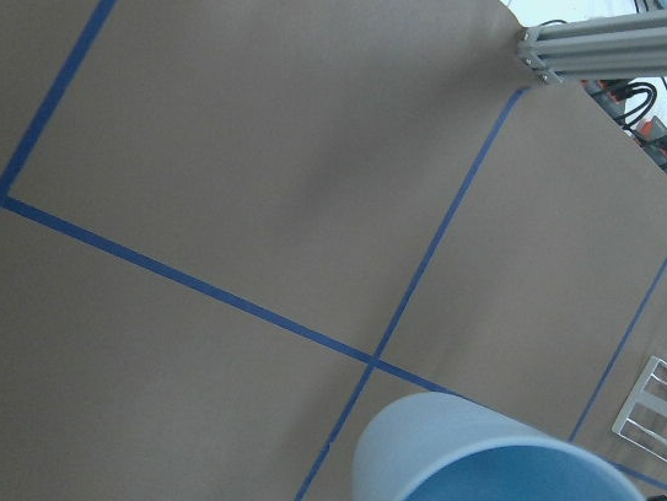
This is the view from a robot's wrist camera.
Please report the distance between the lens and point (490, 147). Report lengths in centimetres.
64.1 cm

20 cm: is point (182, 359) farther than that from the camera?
Yep

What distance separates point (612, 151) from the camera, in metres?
0.734 m

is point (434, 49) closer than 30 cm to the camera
Nope

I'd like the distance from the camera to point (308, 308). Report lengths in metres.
0.578 m

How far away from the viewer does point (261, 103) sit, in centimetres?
50.8 cm

